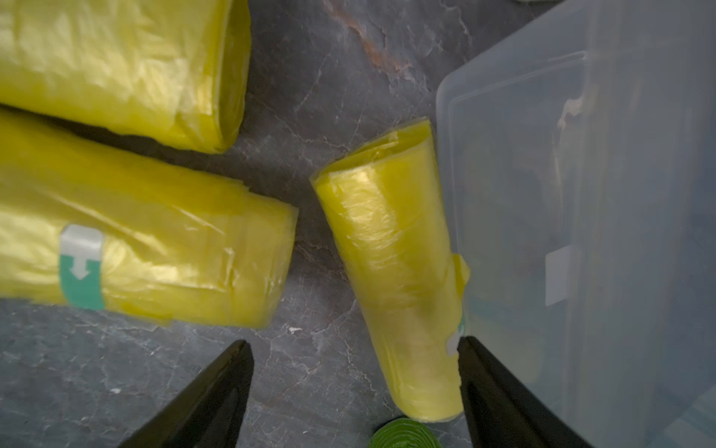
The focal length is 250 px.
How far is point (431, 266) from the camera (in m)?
0.103
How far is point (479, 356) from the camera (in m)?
0.073
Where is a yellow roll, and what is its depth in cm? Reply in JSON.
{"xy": [379, 189], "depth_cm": 9.1}
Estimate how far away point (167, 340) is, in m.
0.136
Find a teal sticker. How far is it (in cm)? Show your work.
Pixel: (80, 240)
Opposite edges: (80, 226), (82, 308)
Apparent size = √((82 - 80)² + (308 - 226)²) = 82 px
True size ≈ 2.6 cm
Distance = focal length × true size / apparent size = 250 × 2.6 / 82 = 7.9 cm
